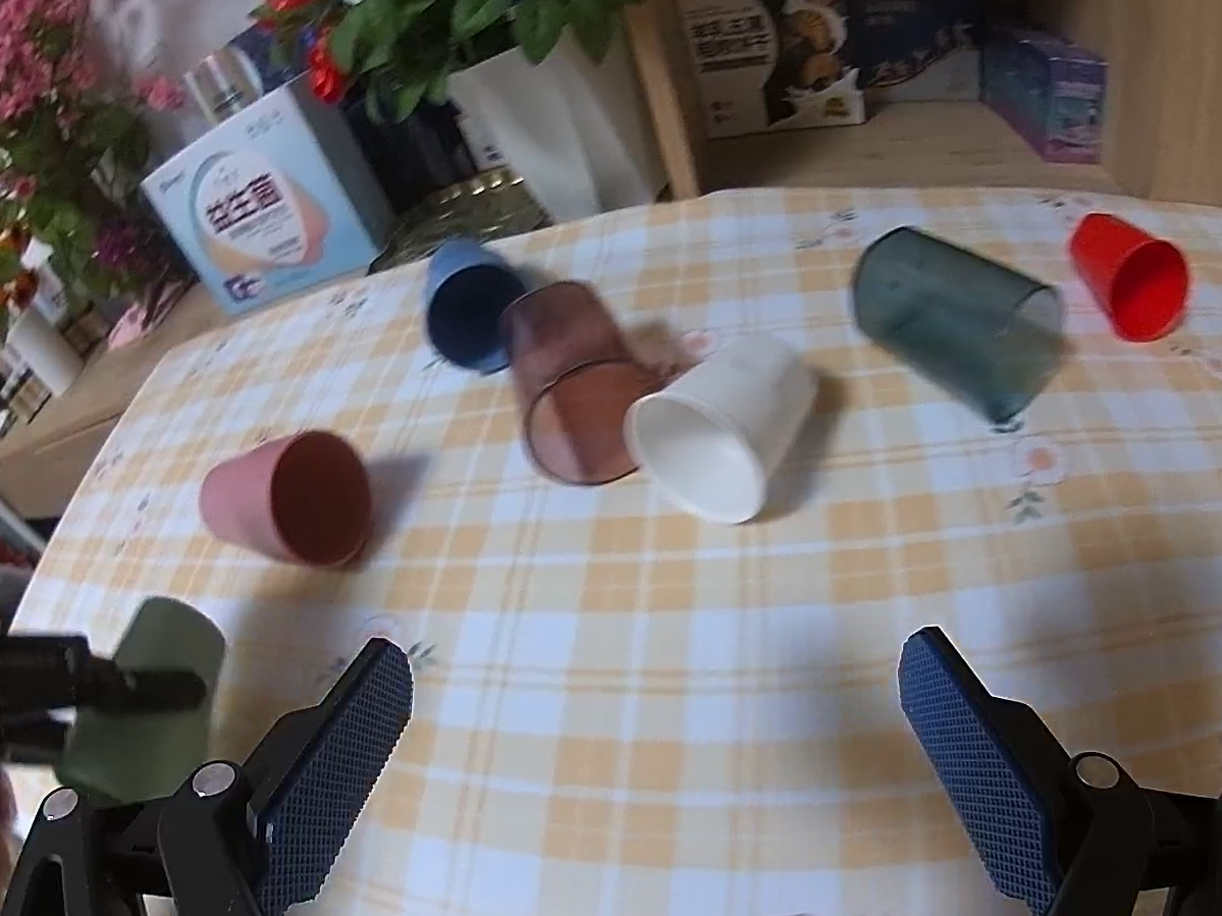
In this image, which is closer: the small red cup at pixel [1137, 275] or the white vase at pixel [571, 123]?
Pretty sure it's the small red cup.
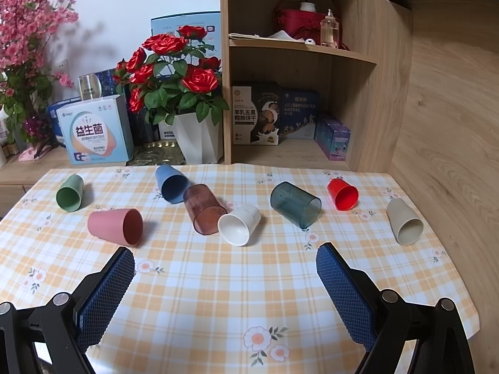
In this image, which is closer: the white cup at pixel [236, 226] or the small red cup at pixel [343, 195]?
Pretty sure it's the white cup.
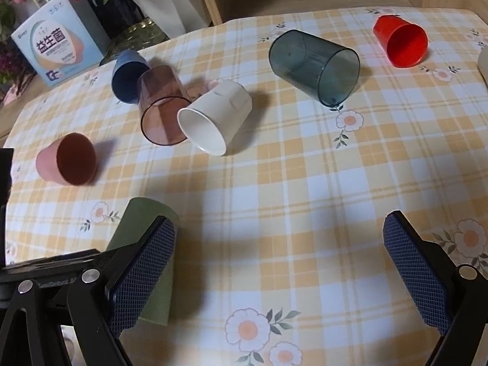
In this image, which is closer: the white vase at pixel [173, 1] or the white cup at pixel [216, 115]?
Pretty sure it's the white cup.
